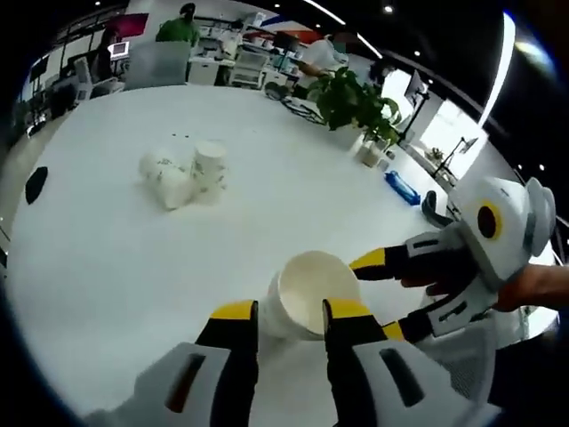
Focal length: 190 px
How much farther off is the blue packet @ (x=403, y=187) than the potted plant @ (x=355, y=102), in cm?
10.1 cm.
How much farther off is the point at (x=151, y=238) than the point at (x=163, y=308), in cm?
4.7 cm.
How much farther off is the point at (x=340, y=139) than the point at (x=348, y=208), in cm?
27.8 cm.
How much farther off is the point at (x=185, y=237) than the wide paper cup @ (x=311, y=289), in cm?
7.5 cm.
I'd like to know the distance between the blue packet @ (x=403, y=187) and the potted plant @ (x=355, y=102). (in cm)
35.9 cm.
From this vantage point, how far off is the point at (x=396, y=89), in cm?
380.5 cm.
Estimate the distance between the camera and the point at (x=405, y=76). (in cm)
349.7 cm.
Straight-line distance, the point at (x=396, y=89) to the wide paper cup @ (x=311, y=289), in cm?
591.9 cm.
